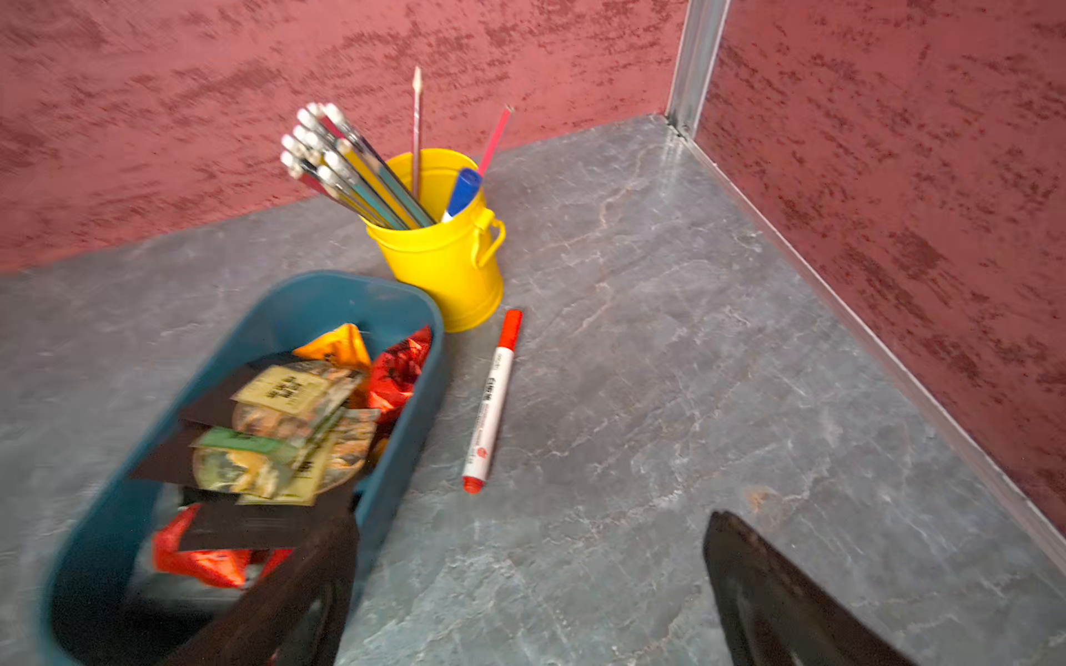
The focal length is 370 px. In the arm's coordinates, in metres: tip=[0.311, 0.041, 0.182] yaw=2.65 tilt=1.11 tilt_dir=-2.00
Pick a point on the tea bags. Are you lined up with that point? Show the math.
Tea bags: at (288, 414)
Where the gripper would land if it went straight down: (558, 590)
Gap right in the picture ≈ -0.169 m
Gap up in the picture ≈ 0.085 m
Picture right, in the arm's axes = (cos(yaw), sin(yaw)) = (cos(2.65), sin(2.65)) = (-0.882, 0.472)
Picture up, in the arm's axes = (-sin(yaw), cos(yaw)) = (-0.472, -0.882)
Move = gap right × picture right + gap up × picture up = -0.169 × (-0.882, 0.472) + 0.085 × (-0.472, -0.882) = (0.109, -0.155) m
New position = tip + move = (0.311, 0.041) + (0.109, -0.155) = (0.420, -0.114) m
Distance to move = √(0.109² + (-0.155)²) = 0.189 m
Lined up (within 0.02 m)? 0.189 ≥ 0.02, so no
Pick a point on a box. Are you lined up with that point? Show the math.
Box: at (323, 285)
Where the gripper would land if it went straight down: (558, 590)
Gap right in the picture ≈ -0.186 m
Gap up in the picture ≈ 0.194 m
Picture right, in the arm's axes = (cos(yaw), sin(yaw)) = (cos(2.65), sin(2.65)) = (-0.882, 0.472)
Picture up, in the arm's axes = (-sin(yaw), cos(yaw)) = (-0.472, -0.882)
Move = gap right × picture right + gap up × picture up = -0.186 × (-0.882, 0.472) + 0.194 × (-0.472, -0.882) = (0.072, -0.259) m
New position = tip + move = (0.311, 0.041) + (0.072, -0.259) = (0.383, -0.218) m
Distance to move = √(0.072² + (-0.259)²) = 0.269 m
Lined up (within 0.02 m)? 0.269 ≥ 0.02, so no
